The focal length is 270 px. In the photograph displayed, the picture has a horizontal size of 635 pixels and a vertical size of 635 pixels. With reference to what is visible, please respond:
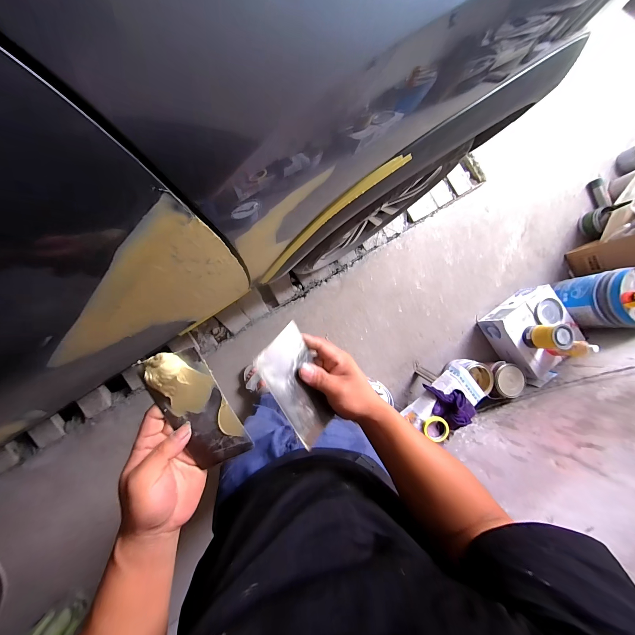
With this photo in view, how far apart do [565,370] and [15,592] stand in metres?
2.52

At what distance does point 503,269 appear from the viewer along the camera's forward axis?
144.3 centimetres

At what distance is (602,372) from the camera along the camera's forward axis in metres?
1.13

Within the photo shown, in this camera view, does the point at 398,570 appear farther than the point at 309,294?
No

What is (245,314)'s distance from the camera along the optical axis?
1.27 metres

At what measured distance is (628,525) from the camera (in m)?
0.67

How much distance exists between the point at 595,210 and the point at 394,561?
2.10 metres

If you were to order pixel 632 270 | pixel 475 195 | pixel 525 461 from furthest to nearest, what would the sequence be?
pixel 475 195
pixel 632 270
pixel 525 461

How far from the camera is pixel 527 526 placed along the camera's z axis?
0.27m

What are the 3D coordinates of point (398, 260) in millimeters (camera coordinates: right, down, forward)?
(406, -286, 1343)

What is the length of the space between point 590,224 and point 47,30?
2.20 metres

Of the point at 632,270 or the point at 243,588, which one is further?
the point at 632,270

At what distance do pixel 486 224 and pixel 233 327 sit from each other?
1.42 meters

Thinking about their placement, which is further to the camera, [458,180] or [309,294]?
[458,180]

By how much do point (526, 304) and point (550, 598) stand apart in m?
1.38

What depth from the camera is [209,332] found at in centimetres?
123.1

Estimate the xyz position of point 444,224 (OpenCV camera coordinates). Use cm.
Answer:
(67.2, -49.3, 140.9)

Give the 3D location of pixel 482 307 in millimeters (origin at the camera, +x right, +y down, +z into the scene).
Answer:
(873, -50, 1412)

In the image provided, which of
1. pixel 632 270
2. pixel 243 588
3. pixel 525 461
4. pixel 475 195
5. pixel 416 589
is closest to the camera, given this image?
pixel 416 589

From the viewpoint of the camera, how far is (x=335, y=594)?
0.21 metres

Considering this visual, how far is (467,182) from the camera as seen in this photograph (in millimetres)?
1441

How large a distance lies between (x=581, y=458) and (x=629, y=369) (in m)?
0.47

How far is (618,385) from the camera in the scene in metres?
1.05
